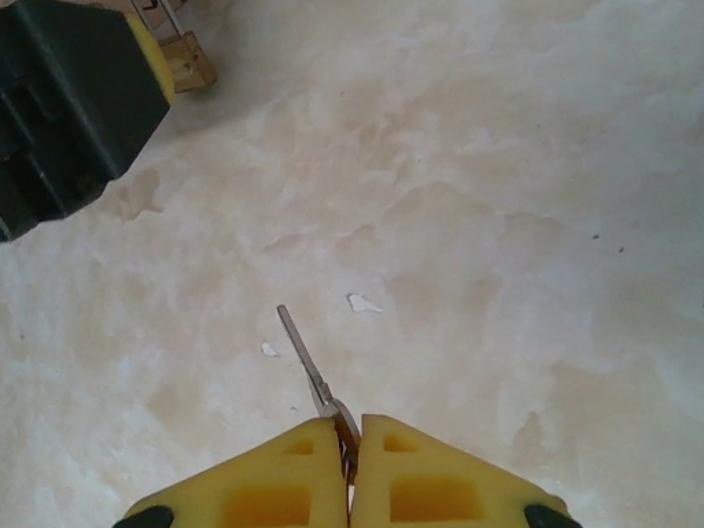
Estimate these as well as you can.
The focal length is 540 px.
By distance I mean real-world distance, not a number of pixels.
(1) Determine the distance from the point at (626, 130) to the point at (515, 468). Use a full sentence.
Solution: The real-world distance between the point at (626, 130) and the point at (515, 468) is approximately 11.0 cm.
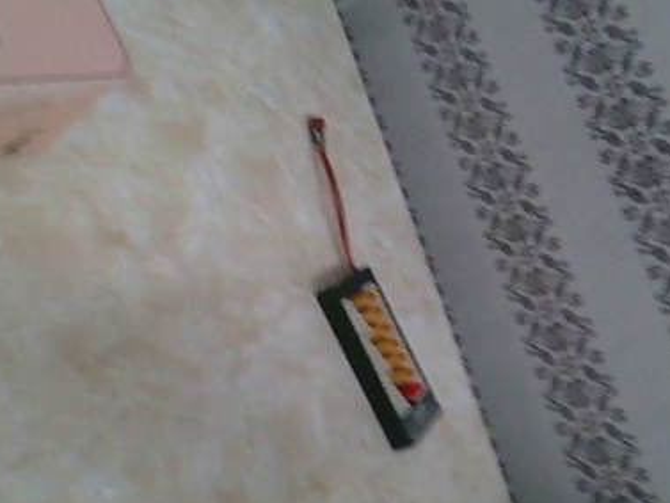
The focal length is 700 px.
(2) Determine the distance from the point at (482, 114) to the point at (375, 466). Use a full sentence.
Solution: The real-world distance between the point at (482, 114) and the point at (375, 466) is approximately 41.8 cm.
